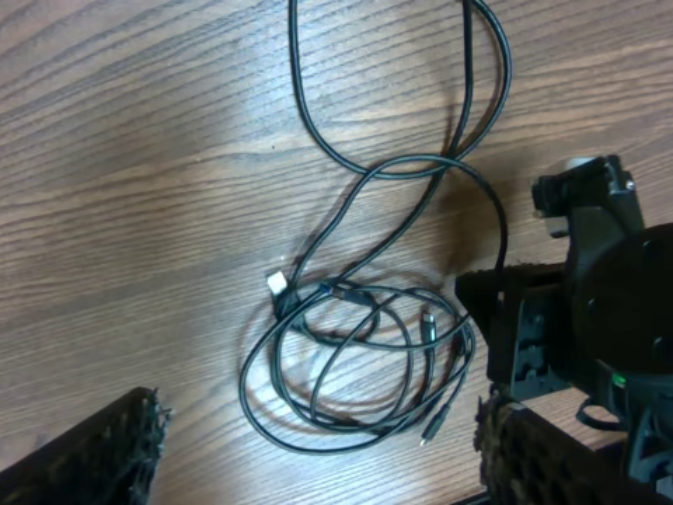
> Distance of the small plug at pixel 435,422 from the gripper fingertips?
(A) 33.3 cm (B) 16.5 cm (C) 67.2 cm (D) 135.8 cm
A
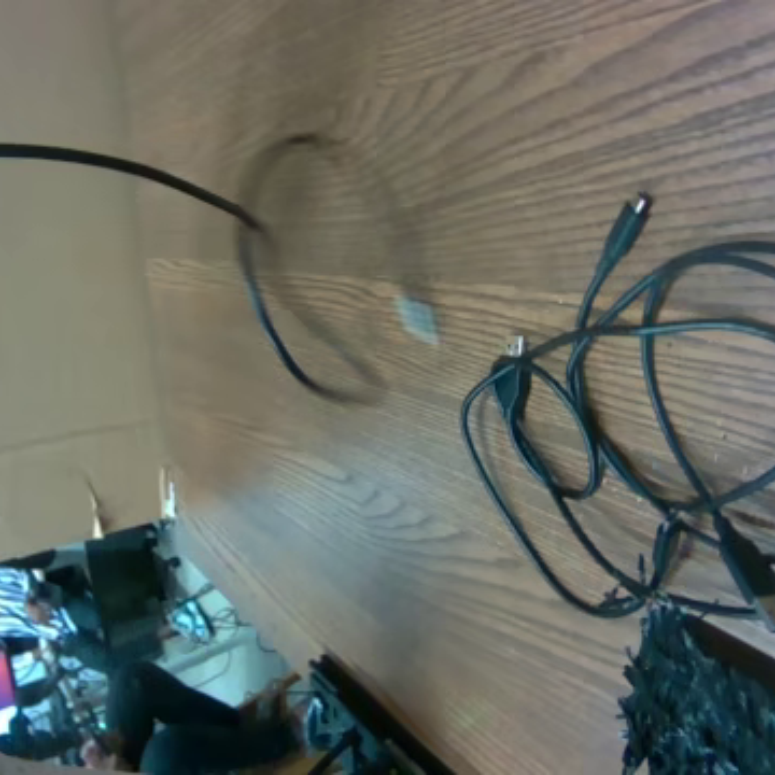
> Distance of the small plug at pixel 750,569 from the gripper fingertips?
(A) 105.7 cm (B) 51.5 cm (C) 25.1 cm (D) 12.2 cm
C
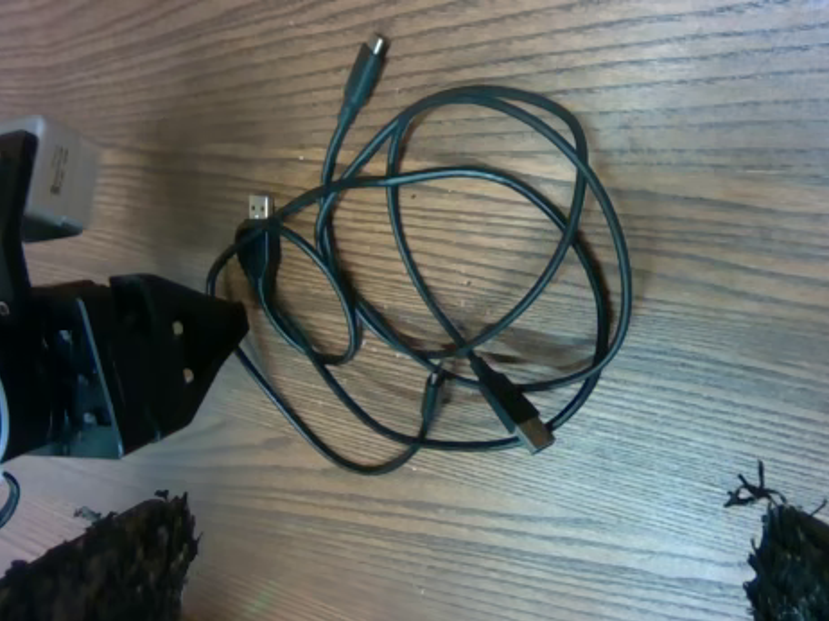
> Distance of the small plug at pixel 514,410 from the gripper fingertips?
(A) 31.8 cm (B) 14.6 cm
B
